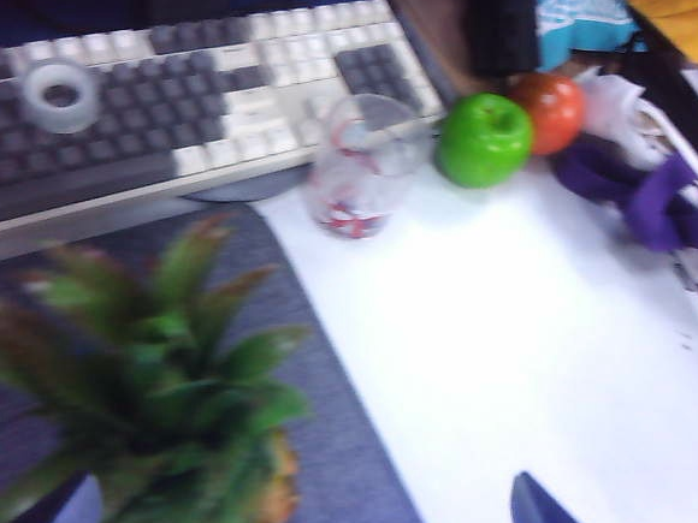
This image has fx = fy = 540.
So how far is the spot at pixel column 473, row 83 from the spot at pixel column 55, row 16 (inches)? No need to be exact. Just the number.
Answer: 14
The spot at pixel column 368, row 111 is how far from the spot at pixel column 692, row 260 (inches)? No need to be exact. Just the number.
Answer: 13
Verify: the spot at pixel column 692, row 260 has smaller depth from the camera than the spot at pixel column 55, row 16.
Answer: No.
